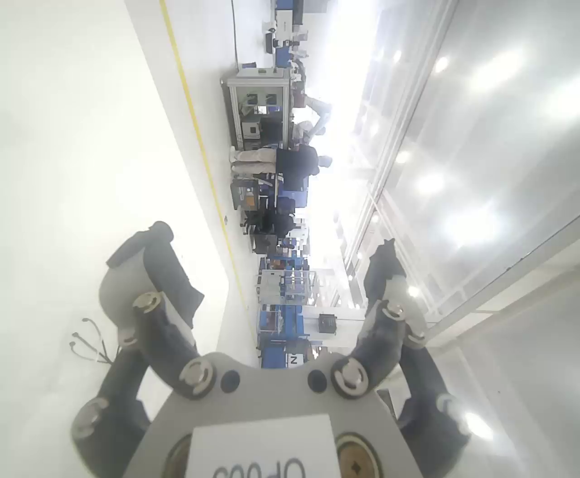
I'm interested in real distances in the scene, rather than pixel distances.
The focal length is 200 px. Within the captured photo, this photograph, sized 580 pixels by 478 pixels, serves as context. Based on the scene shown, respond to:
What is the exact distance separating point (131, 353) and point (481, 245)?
5.649m

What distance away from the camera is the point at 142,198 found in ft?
1.243

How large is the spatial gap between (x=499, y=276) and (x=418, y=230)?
2070 mm

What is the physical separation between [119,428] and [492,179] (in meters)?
5.515

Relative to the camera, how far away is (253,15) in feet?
13.091

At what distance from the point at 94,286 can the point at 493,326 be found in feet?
20.596

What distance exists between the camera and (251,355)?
17.388ft

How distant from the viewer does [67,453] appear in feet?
0.830

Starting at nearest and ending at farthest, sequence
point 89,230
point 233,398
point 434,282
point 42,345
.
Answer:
1. point 233,398
2. point 42,345
3. point 89,230
4. point 434,282

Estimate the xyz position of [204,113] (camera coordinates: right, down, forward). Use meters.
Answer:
(-0.829, -1.375, 2.238)

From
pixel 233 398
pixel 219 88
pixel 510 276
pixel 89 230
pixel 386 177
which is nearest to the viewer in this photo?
pixel 233 398

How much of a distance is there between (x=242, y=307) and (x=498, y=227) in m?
5.097

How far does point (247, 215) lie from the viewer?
414.9 cm

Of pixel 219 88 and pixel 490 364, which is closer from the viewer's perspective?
pixel 219 88

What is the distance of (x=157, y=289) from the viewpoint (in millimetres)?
86

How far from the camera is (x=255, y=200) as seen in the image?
346.6 cm

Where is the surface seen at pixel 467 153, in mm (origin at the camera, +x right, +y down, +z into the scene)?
(3821, -1696, 4088)

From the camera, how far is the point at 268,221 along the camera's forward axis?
4425 millimetres

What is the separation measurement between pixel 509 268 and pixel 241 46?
19.819 ft

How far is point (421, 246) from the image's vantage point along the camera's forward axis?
545.2 centimetres

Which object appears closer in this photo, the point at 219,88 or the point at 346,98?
the point at 219,88

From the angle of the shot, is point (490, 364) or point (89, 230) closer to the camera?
point (89, 230)

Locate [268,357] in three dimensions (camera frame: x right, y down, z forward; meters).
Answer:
(-0.302, 3.609, 6.075)
